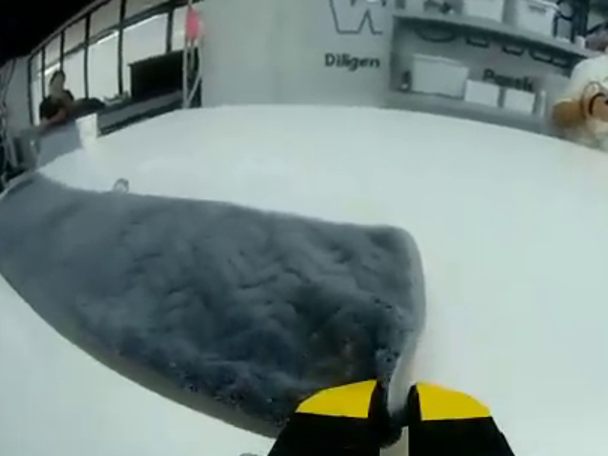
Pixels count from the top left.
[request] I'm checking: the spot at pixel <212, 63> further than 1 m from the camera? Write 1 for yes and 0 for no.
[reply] 1
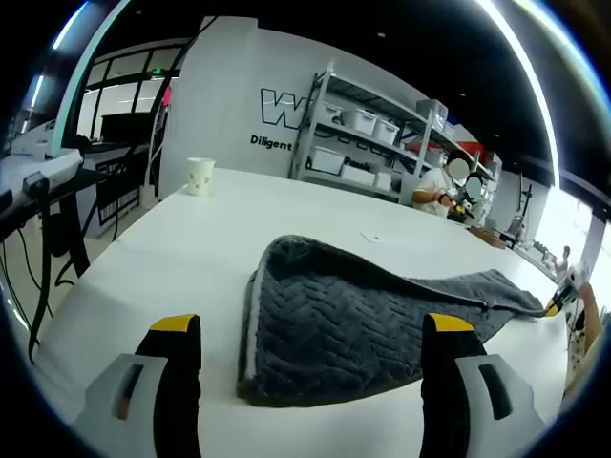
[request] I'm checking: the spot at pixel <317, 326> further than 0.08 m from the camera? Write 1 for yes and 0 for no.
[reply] 1
